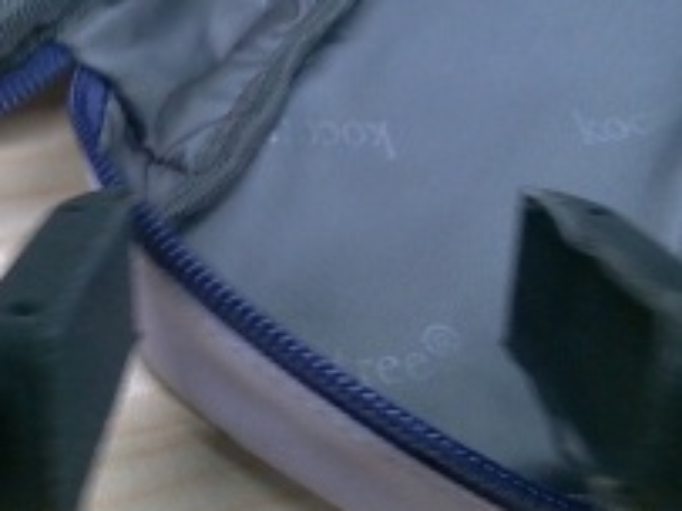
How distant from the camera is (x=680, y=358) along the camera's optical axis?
0.235 ft

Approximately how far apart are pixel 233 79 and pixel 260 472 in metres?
0.070

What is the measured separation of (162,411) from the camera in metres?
0.131

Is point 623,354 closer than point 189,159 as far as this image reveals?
Yes

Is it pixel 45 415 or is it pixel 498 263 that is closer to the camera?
pixel 45 415

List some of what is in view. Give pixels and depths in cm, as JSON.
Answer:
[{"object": "open case", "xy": [562, 55], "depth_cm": 16.4}]

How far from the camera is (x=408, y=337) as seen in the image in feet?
0.400

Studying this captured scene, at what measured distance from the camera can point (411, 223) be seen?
5.27 inches

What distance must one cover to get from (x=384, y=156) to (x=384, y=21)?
0.116 ft

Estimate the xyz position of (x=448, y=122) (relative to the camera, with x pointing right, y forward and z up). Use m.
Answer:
(0.021, 0.147, 0.027)

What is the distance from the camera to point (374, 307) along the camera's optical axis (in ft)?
0.406

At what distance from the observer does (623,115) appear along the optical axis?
158mm

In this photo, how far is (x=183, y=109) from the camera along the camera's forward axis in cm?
12.2

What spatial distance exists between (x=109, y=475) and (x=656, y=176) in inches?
4.66

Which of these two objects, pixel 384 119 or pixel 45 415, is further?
pixel 384 119

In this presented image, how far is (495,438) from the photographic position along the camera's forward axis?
0.113 metres

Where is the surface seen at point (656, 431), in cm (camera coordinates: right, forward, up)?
(3.0, 7.4, -1.7)

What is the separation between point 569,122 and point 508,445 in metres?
0.073
